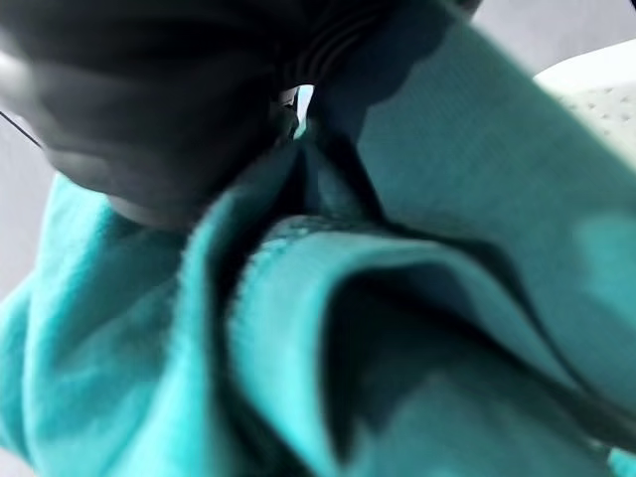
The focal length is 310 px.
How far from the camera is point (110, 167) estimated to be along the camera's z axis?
0.068 metres

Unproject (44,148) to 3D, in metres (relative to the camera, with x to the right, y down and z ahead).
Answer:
(-0.056, -0.023, 0.068)

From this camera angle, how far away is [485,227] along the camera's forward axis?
6.2cm

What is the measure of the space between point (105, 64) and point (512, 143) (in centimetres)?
7.0

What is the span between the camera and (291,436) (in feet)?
0.205

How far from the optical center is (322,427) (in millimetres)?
61

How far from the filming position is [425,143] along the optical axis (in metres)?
0.063

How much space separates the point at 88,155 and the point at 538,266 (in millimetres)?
93

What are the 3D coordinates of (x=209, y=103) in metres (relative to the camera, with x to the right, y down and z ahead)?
(-0.017, -0.027, 0.057)

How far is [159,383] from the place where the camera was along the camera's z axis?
0.214 feet

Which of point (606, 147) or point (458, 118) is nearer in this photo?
point (606, 147)

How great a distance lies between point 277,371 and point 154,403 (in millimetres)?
26

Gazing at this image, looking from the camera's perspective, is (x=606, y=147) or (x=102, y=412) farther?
(x=102, y=412)

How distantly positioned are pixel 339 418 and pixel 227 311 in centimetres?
3.1

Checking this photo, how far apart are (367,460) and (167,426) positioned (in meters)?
0.043

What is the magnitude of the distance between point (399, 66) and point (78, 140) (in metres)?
0.066

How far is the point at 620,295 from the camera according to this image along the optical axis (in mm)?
39

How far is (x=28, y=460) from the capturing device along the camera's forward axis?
2.52 inches

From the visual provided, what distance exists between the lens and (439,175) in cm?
6.4

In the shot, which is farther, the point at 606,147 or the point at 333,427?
the point at 333,427

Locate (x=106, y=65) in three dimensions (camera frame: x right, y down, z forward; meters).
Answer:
(-0.031, -0.029, 0.049)
